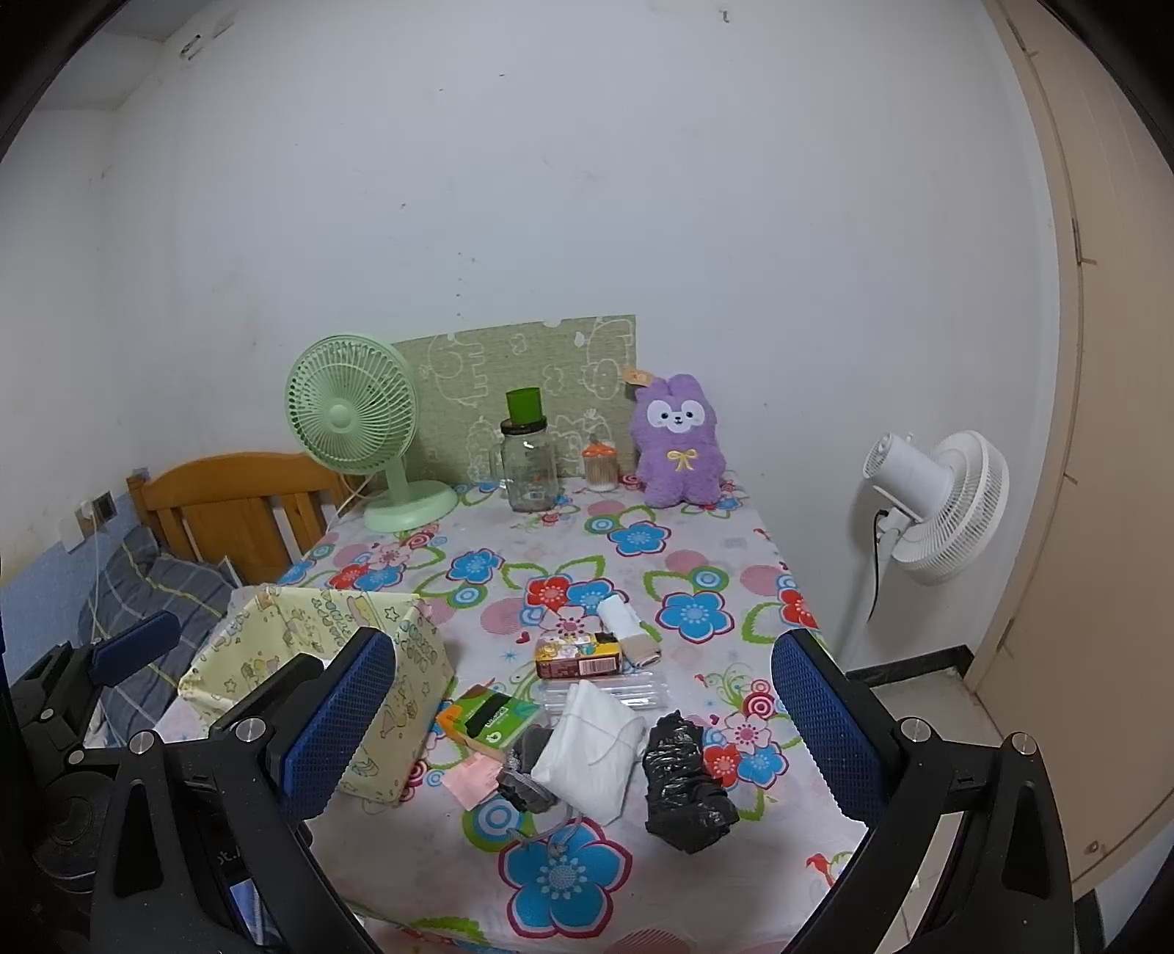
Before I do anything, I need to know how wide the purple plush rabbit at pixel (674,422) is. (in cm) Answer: Roughly 12.2 cm
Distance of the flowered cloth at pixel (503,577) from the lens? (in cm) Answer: Roughly 53.7 cm
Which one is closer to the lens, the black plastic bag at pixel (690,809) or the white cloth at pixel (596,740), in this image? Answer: The black plastic bag
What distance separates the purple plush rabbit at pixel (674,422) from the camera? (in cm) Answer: Roughly 67.3 cm
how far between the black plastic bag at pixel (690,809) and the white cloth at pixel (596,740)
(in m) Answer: Roughly 0.079 m
